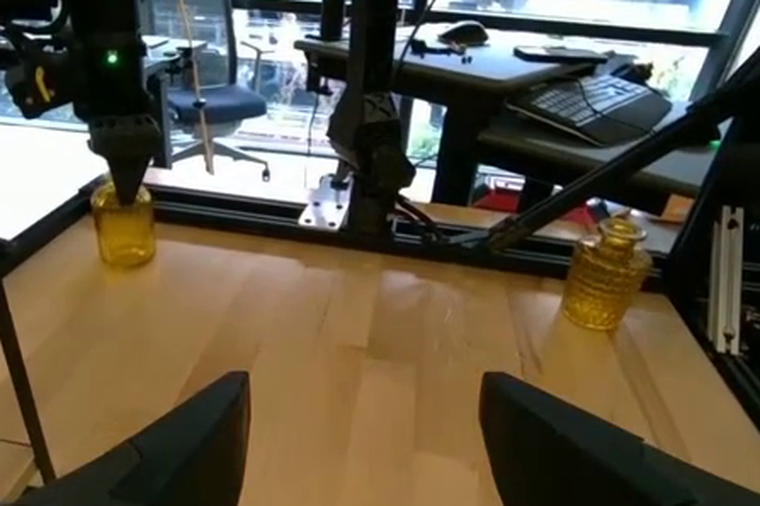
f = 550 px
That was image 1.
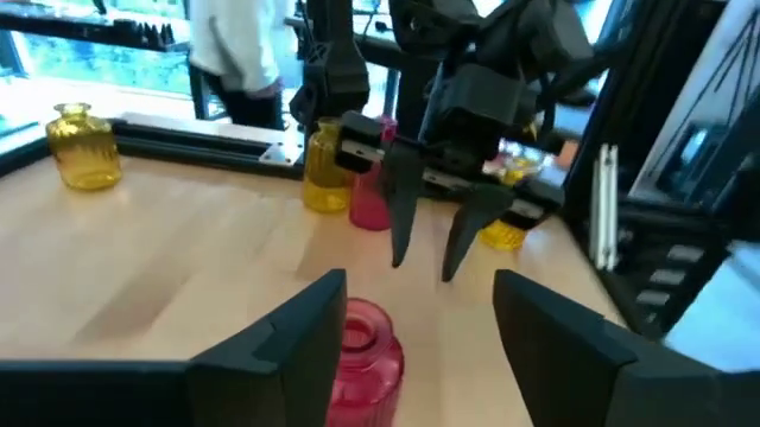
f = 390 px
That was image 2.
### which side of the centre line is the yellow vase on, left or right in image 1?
right

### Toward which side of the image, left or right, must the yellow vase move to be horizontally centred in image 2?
right

